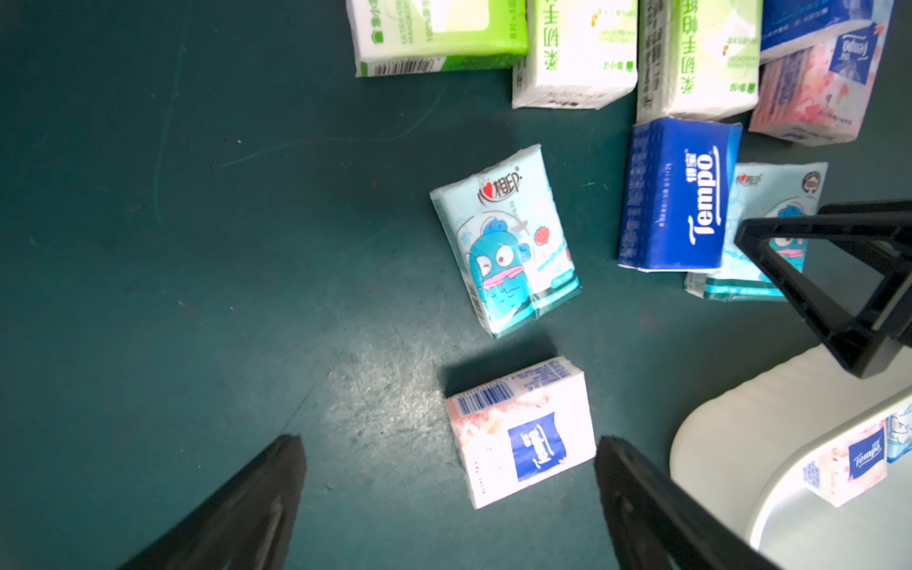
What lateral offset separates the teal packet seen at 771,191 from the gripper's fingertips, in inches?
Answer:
Approximately 6.9 in to the right.
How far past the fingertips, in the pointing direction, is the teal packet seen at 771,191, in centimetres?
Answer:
11.5 cm ahead.
